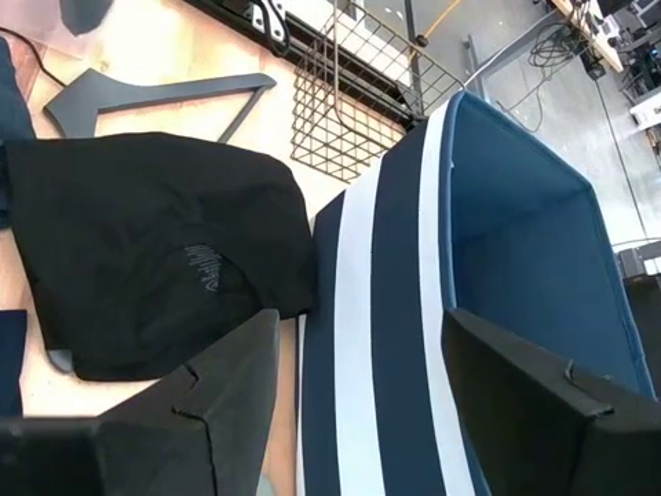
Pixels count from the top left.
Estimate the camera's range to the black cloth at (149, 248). About 38.0cm
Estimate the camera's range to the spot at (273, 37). About 62.6cm
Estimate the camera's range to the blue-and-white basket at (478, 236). About 61.1cm
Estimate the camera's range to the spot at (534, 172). About 50.3cm
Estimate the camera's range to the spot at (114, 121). About 44.9cm
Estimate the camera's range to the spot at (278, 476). About 44.8cm
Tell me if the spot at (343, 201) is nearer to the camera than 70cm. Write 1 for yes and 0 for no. 1
